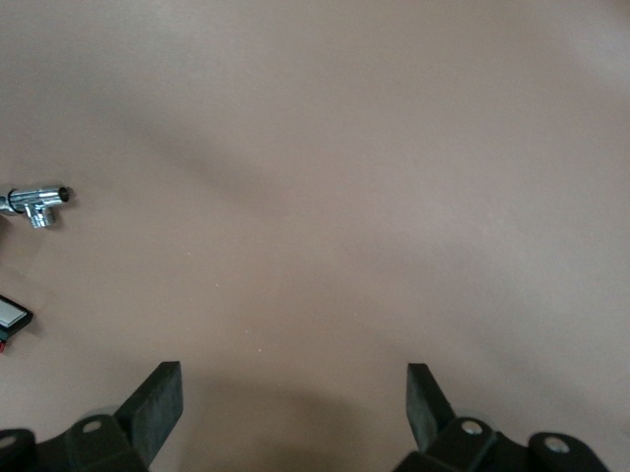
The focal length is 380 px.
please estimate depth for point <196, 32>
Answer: Point <196, 32> sits about 33.6 centimetres away.
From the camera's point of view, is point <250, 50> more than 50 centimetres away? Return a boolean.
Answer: false
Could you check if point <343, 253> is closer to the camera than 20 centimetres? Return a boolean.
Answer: false
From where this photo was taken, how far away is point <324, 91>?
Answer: Roughly 34.9 centimetres from the viewpoint.
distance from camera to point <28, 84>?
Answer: Approximately 34.6 centimetres.
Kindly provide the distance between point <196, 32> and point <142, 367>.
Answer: Close to 34.5 centimetres.
